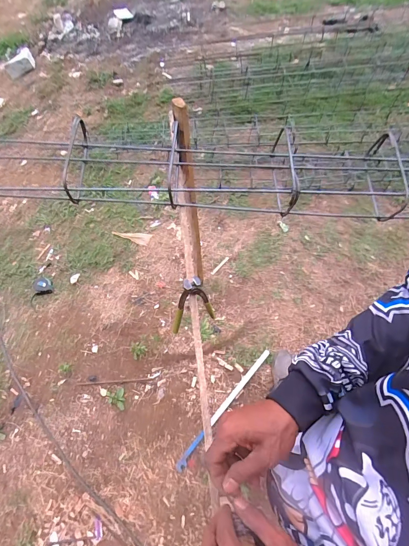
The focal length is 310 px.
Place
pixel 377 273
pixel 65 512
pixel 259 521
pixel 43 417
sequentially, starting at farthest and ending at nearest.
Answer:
pixel 377 273 > pixel 43 417 > pixel 65 512 > pixel 259 521

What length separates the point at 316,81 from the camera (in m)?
2.179

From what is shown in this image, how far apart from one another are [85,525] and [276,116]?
8.032ft

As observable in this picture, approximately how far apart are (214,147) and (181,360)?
1.309 meters

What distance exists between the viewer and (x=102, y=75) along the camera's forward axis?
237.7 centimetres

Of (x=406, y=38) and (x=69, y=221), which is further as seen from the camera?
(x=406, y=38)

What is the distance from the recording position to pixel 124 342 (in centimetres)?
136.7

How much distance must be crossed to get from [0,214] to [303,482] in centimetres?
207.5

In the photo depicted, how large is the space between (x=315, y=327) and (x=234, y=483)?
123.8 cm

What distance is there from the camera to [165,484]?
1104 millimetres

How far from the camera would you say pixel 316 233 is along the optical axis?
174.4cm

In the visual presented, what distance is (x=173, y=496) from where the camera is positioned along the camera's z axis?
1084 millimetres

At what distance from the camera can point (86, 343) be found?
136.9cm

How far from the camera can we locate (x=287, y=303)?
1519 mm

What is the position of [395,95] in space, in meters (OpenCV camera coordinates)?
(1.247, -1.141, 2.210)

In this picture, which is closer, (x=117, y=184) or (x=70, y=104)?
(x=117, y=184)

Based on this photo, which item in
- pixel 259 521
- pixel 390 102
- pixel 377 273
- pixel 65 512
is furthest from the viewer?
pixel 390 102

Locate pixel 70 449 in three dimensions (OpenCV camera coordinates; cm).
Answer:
(-55.1, 72.8, 117.4)

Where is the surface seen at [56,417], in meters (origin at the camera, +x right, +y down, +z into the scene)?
(-0.631, 0.617, 1.225)

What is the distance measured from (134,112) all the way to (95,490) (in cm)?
224.2

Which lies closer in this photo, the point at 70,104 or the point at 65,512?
the point at 65,512

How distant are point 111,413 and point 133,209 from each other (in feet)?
3.818

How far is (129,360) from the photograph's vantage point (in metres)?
1.329
